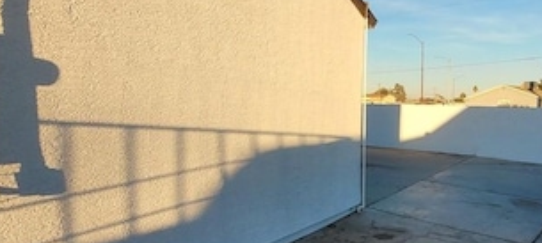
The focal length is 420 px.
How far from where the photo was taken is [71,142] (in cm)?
262

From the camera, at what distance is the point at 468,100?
34.1 meters

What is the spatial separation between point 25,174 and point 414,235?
3.55 metres

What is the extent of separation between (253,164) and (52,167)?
1.61m

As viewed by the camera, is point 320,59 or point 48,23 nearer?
point 48,23

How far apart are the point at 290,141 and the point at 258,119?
54 cm

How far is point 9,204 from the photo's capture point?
2.42 metres

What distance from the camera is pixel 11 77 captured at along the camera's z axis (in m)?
2.37

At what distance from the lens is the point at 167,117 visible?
3.08m

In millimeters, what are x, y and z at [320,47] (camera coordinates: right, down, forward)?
(576, -805, 4534)

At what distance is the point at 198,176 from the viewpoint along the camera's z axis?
10.9 ft

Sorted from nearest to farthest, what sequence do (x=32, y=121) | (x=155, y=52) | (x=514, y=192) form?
(x=32, y=121), (x=155, y=52), (x=514, y=192)

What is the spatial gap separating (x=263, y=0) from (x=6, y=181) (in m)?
2.33

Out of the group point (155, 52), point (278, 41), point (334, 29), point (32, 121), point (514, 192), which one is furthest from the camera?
point (514, 192)

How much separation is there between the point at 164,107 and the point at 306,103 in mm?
1725

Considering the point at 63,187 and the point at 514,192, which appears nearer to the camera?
the point at 63,187

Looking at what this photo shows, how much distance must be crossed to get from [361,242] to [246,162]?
5.12ft

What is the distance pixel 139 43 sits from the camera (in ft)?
9.48

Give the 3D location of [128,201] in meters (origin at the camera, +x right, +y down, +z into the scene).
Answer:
(-0.87, 0.52, 2.90)

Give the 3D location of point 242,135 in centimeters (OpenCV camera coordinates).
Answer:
(-20, 12, 367)

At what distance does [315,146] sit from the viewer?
4.58 metres

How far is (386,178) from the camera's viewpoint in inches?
307

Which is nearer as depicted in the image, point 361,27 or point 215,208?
point 215,208
